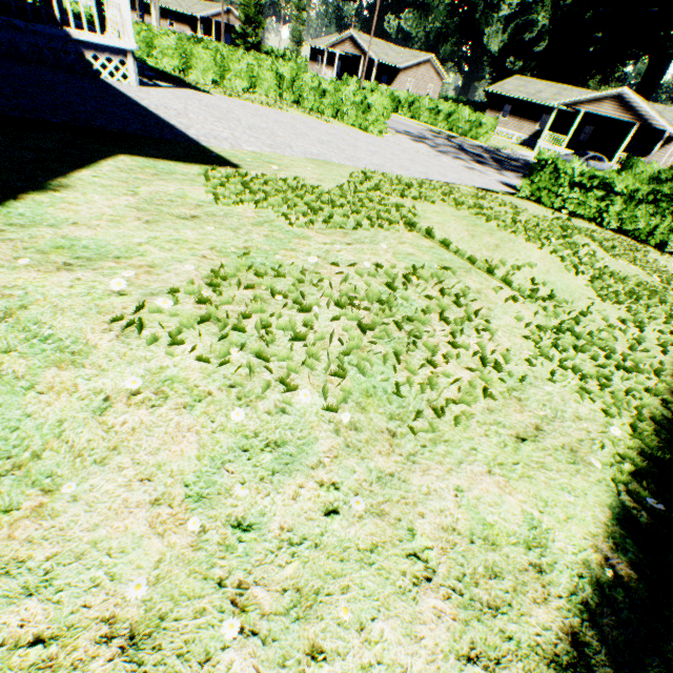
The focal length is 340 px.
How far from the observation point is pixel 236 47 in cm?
4966

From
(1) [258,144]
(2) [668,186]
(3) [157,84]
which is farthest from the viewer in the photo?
(2) [668,186]

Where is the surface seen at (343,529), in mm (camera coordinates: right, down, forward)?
(35, 984, 1716)

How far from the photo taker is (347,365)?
7.66 ft

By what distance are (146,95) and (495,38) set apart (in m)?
64.6

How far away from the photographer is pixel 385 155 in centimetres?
1311

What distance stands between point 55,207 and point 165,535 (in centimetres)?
296

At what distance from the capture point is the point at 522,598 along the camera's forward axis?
1.63 meters

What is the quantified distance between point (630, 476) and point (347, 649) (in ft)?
7.94

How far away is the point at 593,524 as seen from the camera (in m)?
2.06

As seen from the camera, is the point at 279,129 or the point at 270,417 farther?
the point at 279,129

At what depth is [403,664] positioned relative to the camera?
4.41ft

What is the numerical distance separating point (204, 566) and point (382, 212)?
171 inches

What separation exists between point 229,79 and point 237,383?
94.0 feet

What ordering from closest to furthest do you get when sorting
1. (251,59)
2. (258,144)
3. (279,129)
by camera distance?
(258,144) < (279,129) < (251,59)

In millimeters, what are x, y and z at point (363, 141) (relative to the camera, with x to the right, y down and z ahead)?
(1224, -8904, 15359)

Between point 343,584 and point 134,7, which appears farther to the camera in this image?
point 134,7

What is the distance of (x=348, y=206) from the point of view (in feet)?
14.9

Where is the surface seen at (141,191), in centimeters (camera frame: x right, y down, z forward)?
(-203, -151, 351)

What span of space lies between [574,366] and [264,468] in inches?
127

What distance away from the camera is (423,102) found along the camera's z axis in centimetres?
3472

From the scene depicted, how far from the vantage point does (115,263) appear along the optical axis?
8.13 feet

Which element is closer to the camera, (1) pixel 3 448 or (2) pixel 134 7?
(1) pixel 3 448
